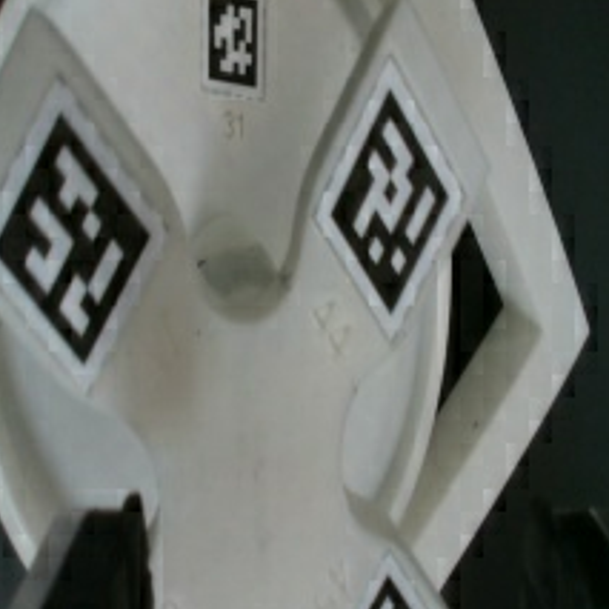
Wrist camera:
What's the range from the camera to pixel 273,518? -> Pixel 273,518 sits about 100 mm away.
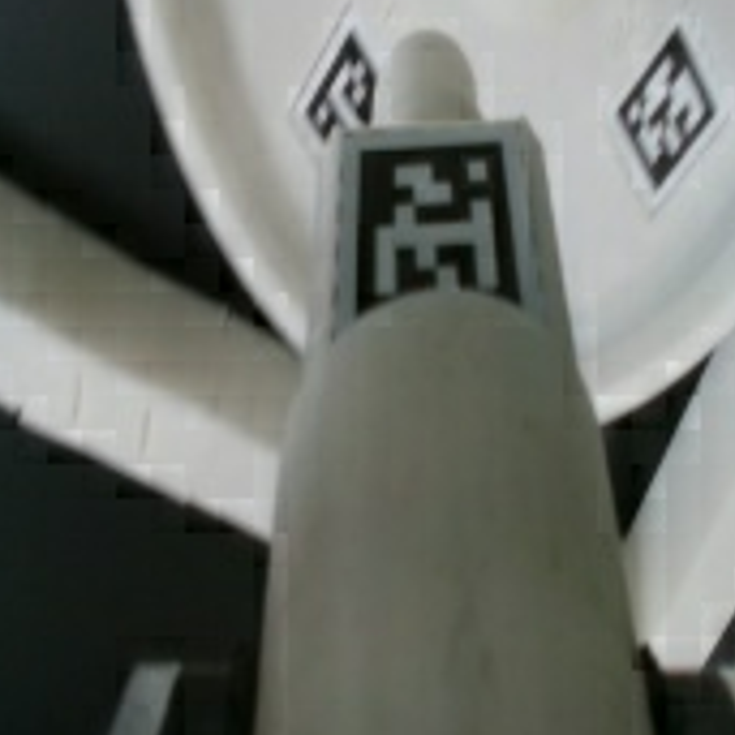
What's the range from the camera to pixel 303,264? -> Pixel 303,264 sits about 206 mm away.
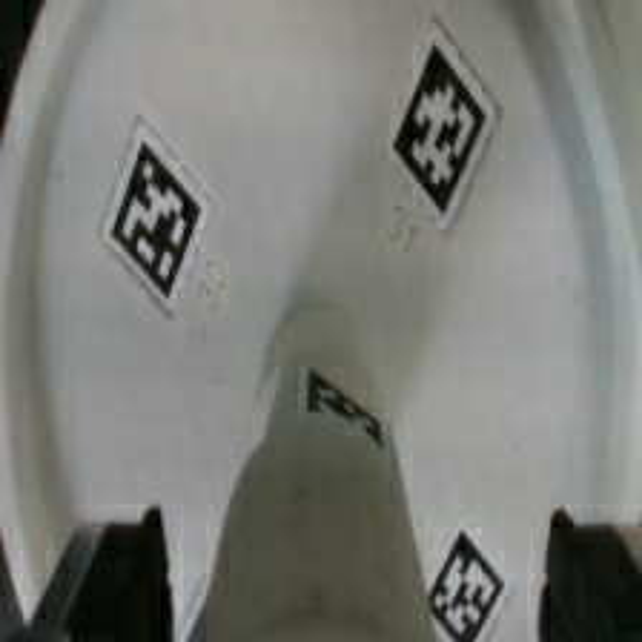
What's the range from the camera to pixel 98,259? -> Pixel 98,259 sits about 143 mm away.
